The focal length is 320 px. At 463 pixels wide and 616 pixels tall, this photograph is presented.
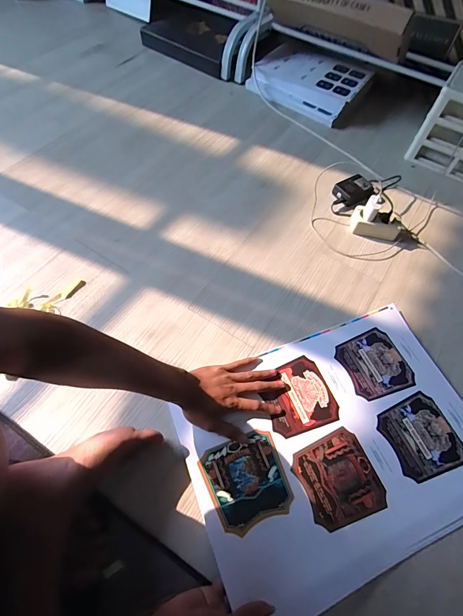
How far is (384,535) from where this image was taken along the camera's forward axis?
0.476 m

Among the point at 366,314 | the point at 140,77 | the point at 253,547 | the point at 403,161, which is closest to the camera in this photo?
the point at 253,547

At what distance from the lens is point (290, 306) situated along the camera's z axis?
680 millimetres

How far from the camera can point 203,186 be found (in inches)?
33.86

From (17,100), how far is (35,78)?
0.124 meters

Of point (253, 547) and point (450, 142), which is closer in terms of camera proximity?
point (253, 547)

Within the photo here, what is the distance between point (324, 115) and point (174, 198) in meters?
0.580

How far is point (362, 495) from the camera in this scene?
0.503 m

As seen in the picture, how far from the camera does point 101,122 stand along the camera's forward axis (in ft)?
3.159

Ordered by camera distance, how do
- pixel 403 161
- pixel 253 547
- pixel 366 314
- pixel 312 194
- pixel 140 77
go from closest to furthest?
pixel 253 547 → pixel 366 314 → pixel 312 194 → pixel 403 161 → pixel 140 77

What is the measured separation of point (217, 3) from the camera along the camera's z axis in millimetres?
1152

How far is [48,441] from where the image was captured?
0.524 m

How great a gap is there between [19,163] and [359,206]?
0.912 metres

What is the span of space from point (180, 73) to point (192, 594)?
1387 mm

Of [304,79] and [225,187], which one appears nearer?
[225,187]

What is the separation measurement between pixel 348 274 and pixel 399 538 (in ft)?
1.613

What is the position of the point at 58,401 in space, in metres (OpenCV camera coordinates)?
(-0.299, 0.161, 0.558)

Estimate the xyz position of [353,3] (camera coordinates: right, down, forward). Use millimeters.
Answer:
(312, -782, 830)

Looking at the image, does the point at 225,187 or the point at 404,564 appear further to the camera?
the point at 225,187

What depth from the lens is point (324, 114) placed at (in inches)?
40.18

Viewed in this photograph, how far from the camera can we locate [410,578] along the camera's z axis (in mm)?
457

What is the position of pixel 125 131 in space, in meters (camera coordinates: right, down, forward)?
(-0.308, -0.513, 0.940)

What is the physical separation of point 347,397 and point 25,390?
1.870 ft
